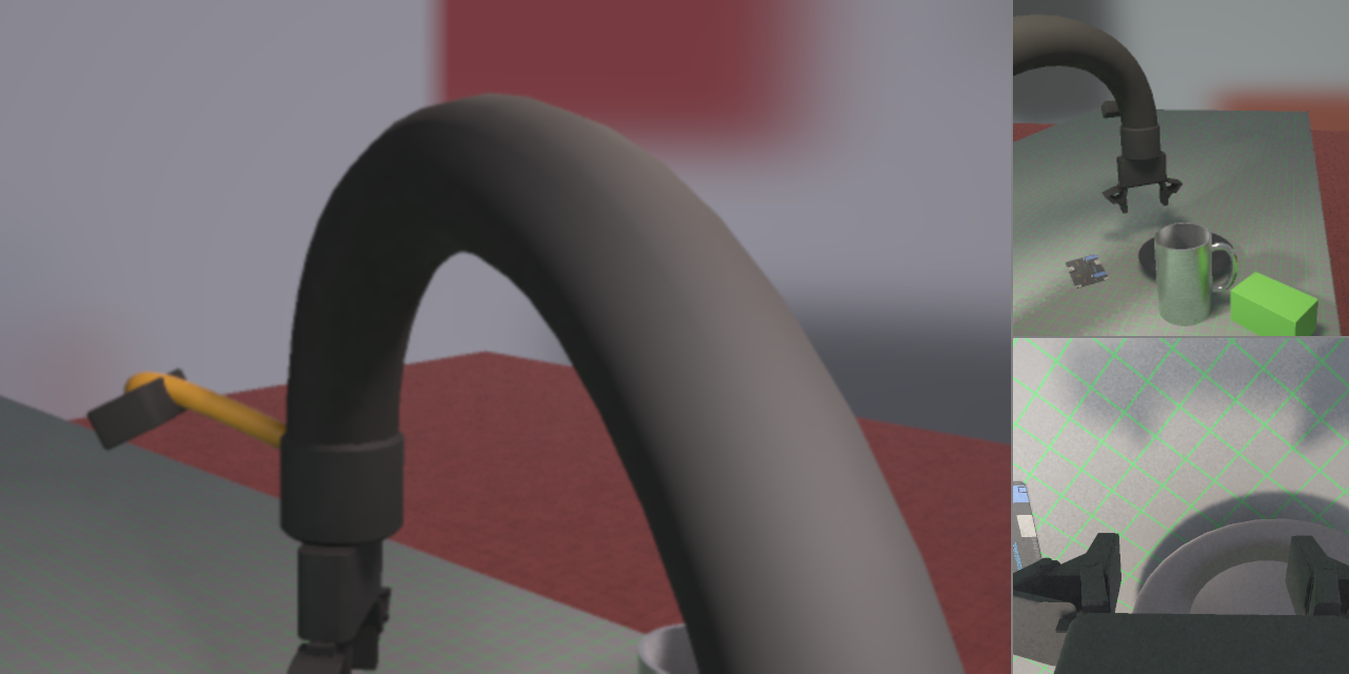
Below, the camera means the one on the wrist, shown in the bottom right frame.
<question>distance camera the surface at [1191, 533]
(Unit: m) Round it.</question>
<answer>0.26 m</answer>
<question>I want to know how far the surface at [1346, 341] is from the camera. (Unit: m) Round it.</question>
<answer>0.21 m</answer>
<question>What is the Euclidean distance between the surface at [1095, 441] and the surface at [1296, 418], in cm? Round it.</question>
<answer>10 cm</answer>
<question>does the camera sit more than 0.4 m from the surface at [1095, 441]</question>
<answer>no</answer>
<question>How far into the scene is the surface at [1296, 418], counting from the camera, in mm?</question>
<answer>228 mm</answer>
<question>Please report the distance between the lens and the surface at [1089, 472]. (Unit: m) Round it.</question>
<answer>0.24 m</answer>
